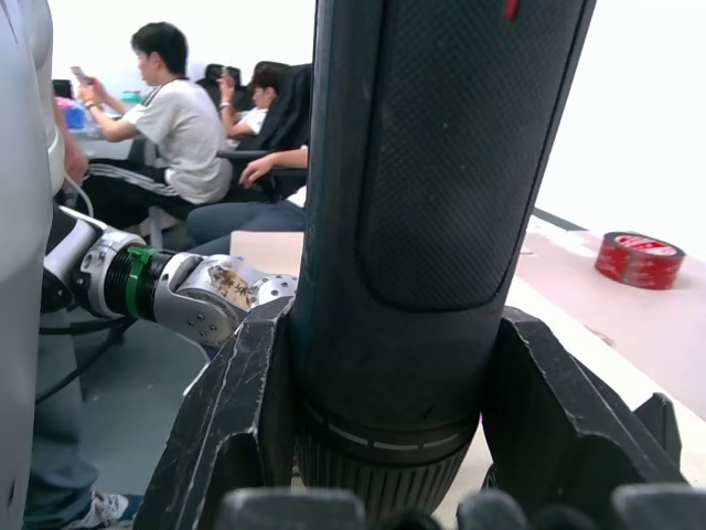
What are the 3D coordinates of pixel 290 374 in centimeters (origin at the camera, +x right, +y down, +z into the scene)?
(-1.2, 1.9, 8.0)

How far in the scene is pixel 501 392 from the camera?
0.076 meters

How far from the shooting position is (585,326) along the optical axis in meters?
0.484

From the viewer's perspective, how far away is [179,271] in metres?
0.308

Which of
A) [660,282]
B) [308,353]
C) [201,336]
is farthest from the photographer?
[660,282]

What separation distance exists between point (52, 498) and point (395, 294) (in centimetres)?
107.0

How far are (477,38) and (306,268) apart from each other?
41 mm

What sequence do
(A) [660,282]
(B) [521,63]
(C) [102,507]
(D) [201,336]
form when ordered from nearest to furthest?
(B) [521,63] < (D) [201,336] < (A) [660,282] < (C) [102,507]

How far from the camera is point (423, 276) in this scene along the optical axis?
0.062 m

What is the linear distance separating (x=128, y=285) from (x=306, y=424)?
0.284 m

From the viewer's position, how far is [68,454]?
842 millimetres

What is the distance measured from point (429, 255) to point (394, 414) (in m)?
0.028

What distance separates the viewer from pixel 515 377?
7.2 centimetres

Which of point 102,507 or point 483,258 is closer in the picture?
point 483,258

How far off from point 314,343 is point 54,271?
0.319 meters

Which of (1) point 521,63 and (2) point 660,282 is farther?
(2) point 660,282

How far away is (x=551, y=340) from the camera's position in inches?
2.84

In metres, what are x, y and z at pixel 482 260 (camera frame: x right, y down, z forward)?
(0.019, -0.001, 0.062)

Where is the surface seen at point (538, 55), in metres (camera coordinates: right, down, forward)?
(0.023, -0.027, 0.053)

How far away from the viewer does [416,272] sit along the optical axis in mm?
61

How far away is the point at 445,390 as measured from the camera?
2.82 inches

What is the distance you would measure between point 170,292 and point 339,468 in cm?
25.9

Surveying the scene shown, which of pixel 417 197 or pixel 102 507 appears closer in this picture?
pixel 417 197
